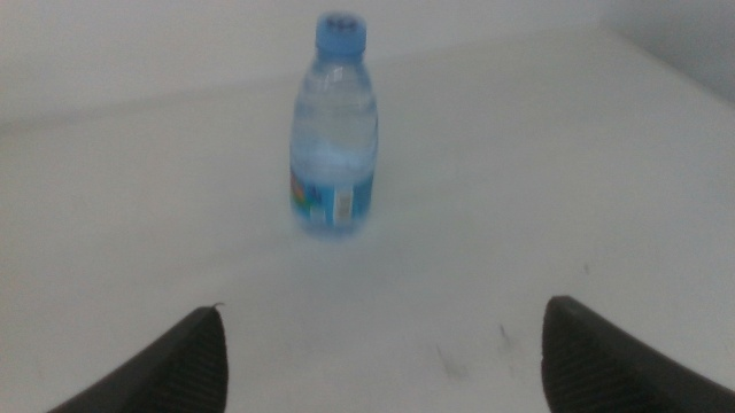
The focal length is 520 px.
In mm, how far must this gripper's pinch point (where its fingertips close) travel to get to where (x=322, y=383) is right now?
228

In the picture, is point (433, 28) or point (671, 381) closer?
point (671, 381)

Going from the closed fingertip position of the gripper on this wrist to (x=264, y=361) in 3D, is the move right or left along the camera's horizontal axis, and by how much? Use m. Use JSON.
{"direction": "left", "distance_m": 0.070}

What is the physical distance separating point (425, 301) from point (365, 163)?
113 mm

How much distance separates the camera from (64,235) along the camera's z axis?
0.40 m

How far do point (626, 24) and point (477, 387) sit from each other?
0.67m

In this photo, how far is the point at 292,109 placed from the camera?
56.4cm

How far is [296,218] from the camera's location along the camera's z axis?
1.445 feet

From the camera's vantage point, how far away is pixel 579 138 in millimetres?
584

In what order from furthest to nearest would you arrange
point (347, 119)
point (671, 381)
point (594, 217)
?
point (594, 217) > point (347, 119) > point (671, 381)

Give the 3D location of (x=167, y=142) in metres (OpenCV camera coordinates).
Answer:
(-0.191, -0.061, 0.499)

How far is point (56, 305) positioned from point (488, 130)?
0.44 metres

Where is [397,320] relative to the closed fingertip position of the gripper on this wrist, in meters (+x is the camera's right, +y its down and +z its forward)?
(0.018, 0.050, 0.252)

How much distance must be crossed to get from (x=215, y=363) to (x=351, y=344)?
252 mm

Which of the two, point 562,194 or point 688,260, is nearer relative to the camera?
point 688,260

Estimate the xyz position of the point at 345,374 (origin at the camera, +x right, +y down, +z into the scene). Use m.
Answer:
(-0.014, 0.108, 0.336)

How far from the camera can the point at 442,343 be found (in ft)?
1.19

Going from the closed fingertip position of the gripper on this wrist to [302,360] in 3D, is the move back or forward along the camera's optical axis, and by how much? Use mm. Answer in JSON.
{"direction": "forward", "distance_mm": 221}

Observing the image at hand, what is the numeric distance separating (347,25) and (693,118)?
20.80 inches

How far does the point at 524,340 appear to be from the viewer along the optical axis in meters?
0.37

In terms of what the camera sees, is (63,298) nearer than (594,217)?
Yes

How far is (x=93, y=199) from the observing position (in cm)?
43.4

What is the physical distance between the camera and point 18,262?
378 mm

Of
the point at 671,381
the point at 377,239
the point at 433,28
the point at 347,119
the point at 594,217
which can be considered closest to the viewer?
the point at 671,381

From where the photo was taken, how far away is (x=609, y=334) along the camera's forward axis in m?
0.10

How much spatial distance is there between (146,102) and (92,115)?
0.05 m

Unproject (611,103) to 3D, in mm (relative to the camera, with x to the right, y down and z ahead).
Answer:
(304, -129, 651)
